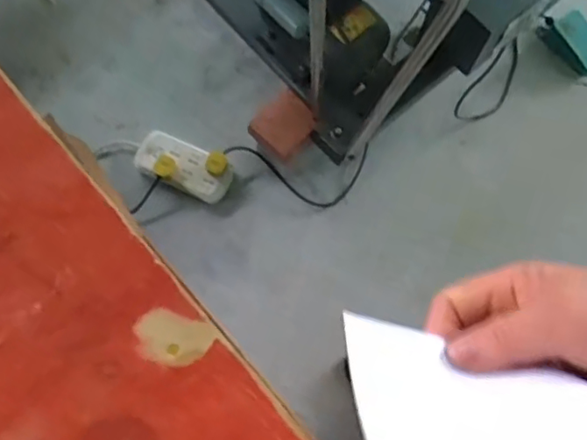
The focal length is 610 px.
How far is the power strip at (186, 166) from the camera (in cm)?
129.4
